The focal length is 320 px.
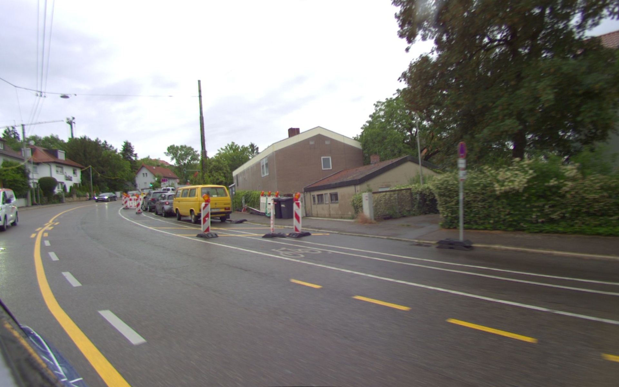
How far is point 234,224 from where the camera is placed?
1698 centimetres

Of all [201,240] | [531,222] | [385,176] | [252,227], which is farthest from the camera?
[385,176]

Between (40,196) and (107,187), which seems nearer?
(40,196)

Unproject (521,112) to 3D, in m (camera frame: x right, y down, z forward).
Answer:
(6.46, -2.33, 9.60)

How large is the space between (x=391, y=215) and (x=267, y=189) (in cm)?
2570

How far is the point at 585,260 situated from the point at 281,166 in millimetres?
30042

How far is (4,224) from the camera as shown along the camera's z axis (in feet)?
49.7

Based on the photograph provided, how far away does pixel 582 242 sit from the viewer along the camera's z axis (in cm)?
813

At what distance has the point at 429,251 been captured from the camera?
8.61m

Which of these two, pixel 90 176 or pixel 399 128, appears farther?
pixel 90 176

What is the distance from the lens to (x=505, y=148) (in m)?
11.7

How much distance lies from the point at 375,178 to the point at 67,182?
56618mm

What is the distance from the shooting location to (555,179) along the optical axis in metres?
8.55

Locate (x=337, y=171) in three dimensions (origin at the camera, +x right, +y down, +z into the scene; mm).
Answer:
(3795, -2422, 37833)

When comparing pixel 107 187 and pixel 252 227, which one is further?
pixel 107 187

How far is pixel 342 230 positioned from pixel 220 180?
59777 mm

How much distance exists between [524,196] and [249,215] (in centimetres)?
1426

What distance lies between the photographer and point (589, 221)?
8404 millimetres

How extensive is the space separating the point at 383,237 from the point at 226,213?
8.88m

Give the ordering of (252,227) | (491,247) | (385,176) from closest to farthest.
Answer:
(491,247)
(252,227)
(385,176)

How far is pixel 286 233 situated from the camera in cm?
1287

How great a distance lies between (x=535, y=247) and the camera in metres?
7.98

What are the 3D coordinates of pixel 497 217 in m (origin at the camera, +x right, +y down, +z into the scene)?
(5.83, 0.74, 9.72)
